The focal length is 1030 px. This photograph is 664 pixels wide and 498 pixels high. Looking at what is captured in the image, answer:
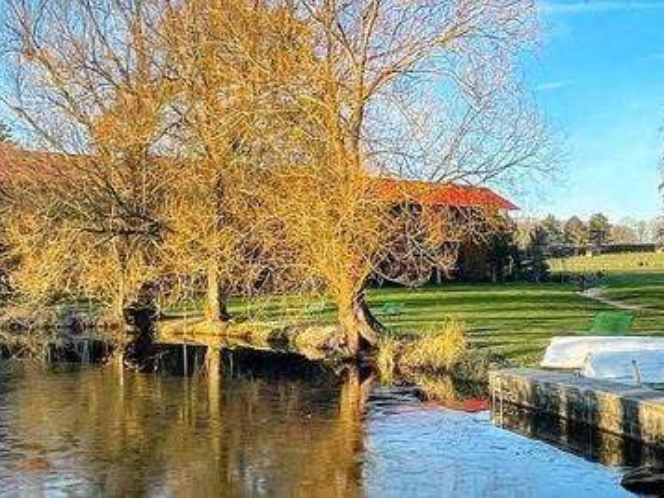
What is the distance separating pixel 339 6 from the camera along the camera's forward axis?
763 inches

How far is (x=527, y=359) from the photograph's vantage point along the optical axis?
55.8ft

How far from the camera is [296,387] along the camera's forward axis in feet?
56.8

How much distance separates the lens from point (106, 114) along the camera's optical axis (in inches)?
992

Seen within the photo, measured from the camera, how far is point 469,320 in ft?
88.1

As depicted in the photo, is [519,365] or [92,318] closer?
[519,365]

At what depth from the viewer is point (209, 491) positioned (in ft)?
31.9

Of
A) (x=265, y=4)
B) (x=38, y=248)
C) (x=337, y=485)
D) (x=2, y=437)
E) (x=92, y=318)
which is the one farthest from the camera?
(x=92, y=318)

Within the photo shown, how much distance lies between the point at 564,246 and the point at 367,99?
52.1 m

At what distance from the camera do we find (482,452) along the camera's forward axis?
437 inches

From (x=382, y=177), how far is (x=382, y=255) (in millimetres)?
1580

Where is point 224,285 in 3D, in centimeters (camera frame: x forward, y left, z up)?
(2611, 264, -90)

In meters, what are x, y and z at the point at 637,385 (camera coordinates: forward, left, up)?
(12.39, -3.74, -1.68)

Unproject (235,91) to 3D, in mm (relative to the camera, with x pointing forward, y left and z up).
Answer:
(20918, 1894, 3118)

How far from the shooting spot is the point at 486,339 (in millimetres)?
20960

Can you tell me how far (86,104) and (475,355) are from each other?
42.1 ft

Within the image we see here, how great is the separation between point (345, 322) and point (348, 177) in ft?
11.3

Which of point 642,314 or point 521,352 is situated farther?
point 642,314

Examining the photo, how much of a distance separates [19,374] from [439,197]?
338 inches

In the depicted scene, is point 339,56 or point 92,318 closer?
point 339,56

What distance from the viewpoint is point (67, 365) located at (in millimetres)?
22280

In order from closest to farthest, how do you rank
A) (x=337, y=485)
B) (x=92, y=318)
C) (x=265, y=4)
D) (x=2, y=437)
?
(x=337, y=485)
(x=2, y=437)
(x=265, y=4)
(x=92, y=318)

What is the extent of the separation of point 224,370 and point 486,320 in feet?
29.5
